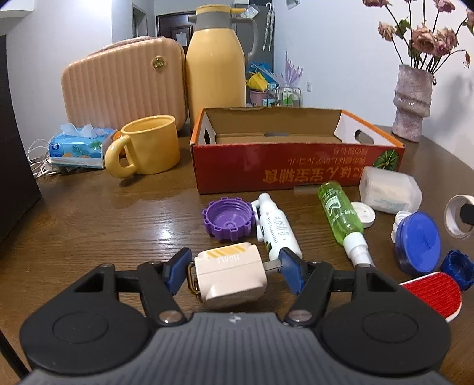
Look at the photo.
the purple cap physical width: 2.0 inches
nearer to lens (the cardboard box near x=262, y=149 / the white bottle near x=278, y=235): the white bottle
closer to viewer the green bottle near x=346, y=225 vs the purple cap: the green bottle
